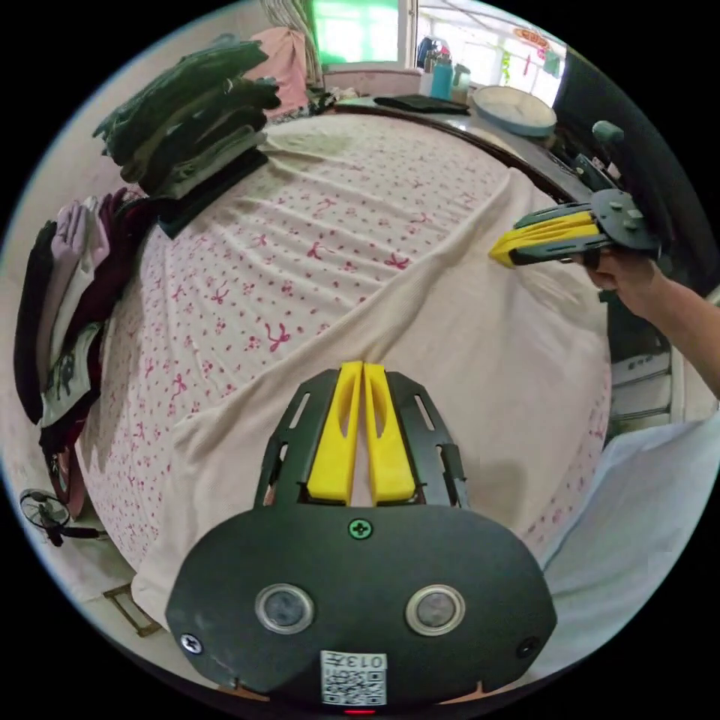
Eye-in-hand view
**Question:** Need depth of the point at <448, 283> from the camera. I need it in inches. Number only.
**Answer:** 6.4

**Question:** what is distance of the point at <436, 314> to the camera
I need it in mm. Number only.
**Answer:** 156

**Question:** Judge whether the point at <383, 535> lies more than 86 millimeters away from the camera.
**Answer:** no

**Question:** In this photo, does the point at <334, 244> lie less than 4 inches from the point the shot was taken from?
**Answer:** no

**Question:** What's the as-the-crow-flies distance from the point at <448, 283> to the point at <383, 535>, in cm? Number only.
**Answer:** 17.7

